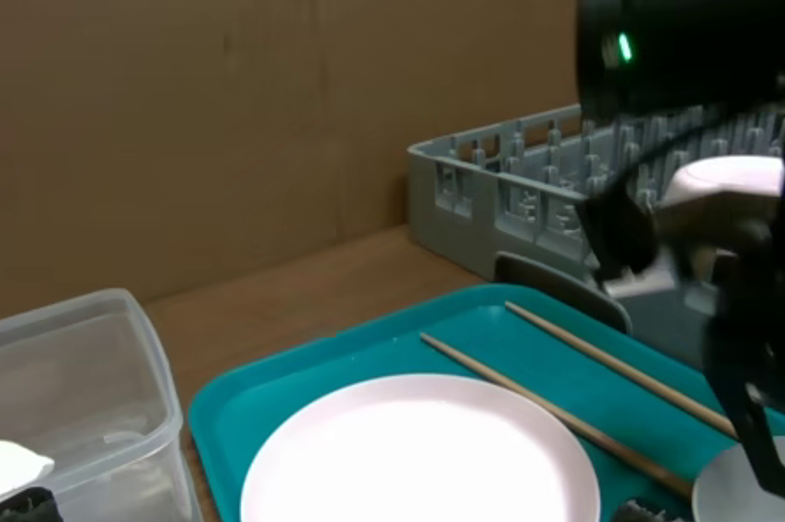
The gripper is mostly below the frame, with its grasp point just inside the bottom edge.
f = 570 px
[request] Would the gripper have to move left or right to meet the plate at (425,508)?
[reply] Right.
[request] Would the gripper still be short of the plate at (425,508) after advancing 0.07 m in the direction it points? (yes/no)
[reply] Yes.
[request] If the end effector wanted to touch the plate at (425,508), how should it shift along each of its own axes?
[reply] 0.048 m right, 0.156 m down, 0.161 m forward.
